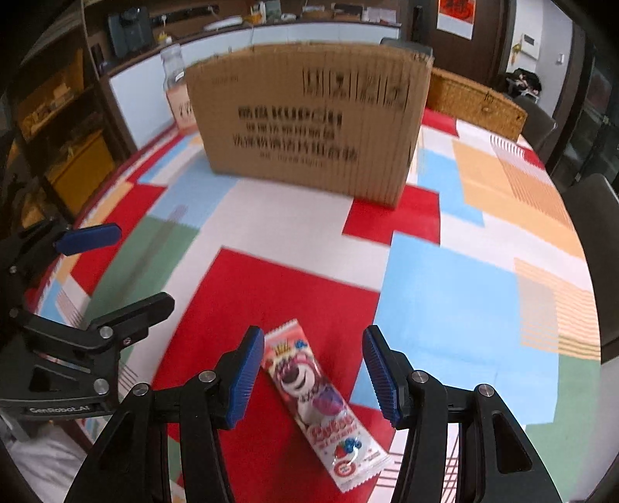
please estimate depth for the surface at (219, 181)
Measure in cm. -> 27.3
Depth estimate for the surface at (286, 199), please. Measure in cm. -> 24.6
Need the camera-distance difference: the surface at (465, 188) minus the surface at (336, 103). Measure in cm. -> 10.0
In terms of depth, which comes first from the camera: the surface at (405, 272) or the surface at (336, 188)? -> surface at (405, 272)
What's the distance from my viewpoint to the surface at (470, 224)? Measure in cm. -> 22.2
